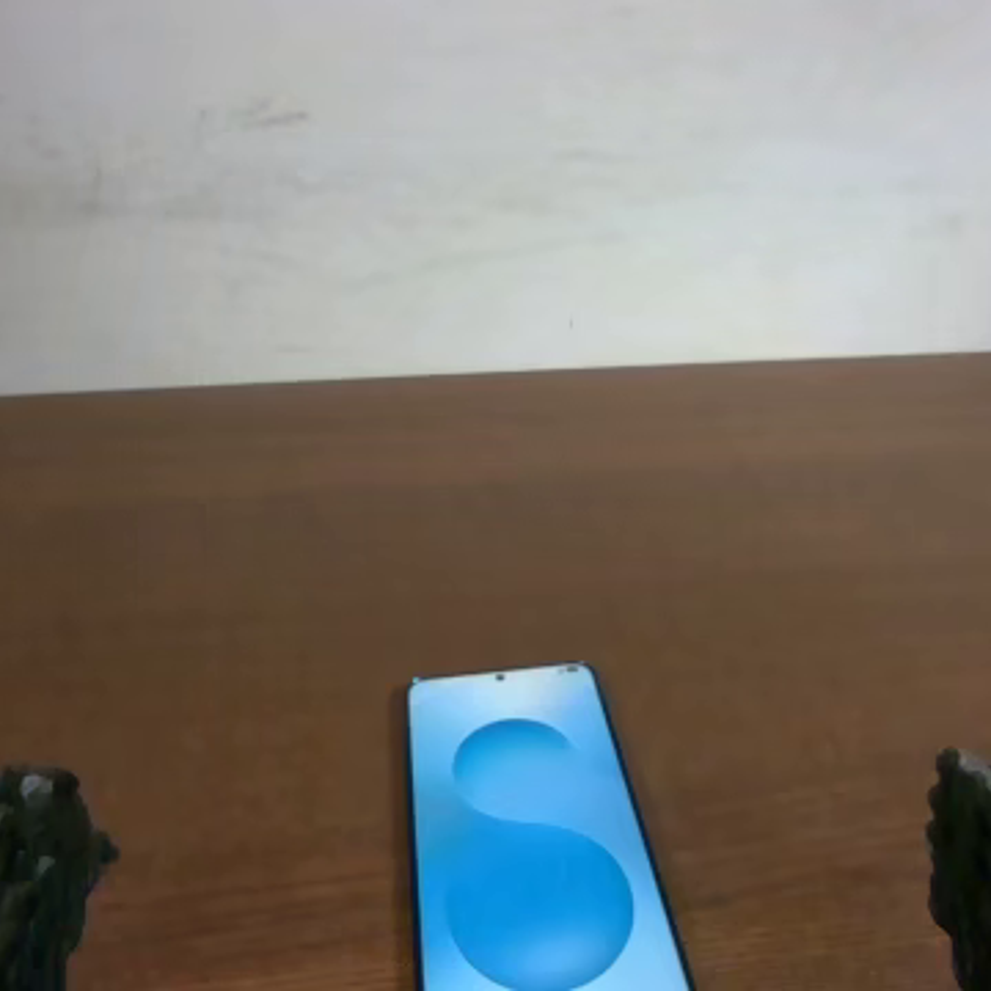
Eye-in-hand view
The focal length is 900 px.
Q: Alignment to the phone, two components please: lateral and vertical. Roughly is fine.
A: Right: 1cm and down: 16cm
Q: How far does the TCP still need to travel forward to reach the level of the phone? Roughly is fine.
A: Roughly 12cm
